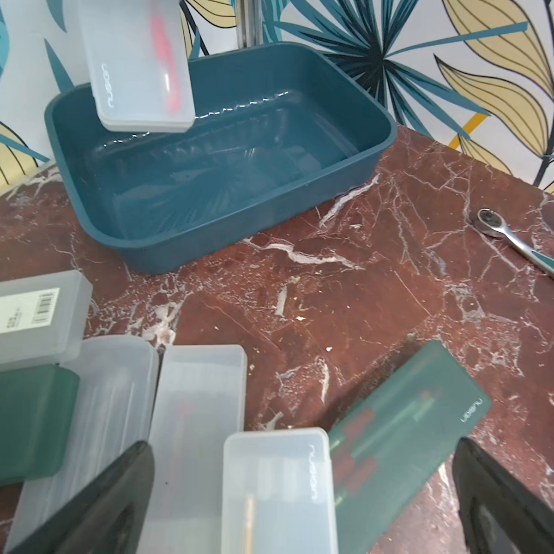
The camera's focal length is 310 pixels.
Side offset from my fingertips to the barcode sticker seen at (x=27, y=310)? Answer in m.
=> left by 0.225 m
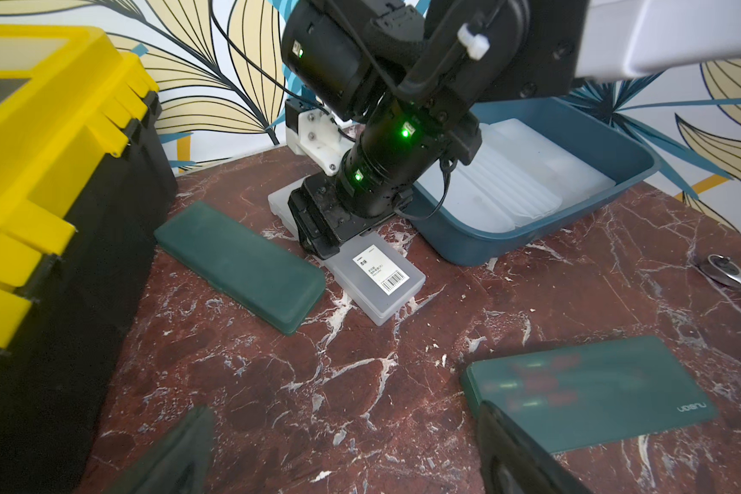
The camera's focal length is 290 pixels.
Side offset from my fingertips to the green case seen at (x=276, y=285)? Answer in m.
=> left by 0.067 m
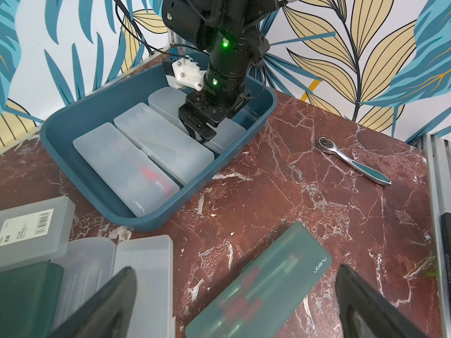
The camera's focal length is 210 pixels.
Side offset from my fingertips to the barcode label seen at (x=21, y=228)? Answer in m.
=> left by 0.265 m
